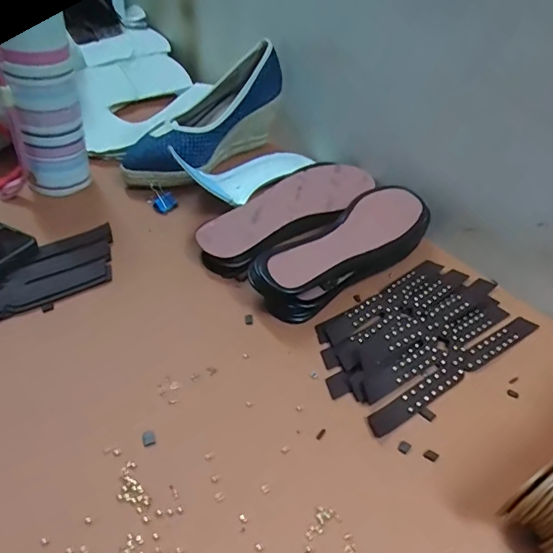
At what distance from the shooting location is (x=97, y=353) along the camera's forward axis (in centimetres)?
45.4

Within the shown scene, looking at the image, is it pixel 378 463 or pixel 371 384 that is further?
pixel 371 384

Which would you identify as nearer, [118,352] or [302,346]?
[302,346]

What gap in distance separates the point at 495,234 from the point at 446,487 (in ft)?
0.917

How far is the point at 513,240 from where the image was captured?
0.498m

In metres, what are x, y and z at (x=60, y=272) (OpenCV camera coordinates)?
(-0.200, -0.004, 0.434)

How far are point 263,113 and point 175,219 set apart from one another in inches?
7.25

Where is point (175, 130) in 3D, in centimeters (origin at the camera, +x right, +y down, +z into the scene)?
(-11.0, -15.8, 50.8)

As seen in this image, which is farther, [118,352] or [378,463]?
[118,352]

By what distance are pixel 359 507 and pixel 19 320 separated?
0.309m

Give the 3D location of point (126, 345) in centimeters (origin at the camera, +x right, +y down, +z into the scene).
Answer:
(-14.9, 6.8, 46.6)

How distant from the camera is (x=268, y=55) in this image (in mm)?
545

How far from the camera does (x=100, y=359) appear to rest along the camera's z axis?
45.8cm

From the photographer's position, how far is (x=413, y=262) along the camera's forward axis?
50.3 centimetres

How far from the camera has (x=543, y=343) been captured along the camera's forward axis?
45.0cm

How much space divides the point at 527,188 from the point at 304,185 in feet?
0.767

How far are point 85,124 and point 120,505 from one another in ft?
1.165

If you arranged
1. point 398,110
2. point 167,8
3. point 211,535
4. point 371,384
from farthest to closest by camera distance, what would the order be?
point 167,8
point 398,110
point 371,384
point 211,535

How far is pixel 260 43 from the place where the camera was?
0.537m

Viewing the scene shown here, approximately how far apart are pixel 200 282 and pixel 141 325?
7.2cm

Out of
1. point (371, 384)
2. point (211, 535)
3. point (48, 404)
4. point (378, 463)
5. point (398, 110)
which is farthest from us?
point (398, 110)

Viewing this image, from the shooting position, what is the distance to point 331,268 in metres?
0.425

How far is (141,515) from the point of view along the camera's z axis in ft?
0.996
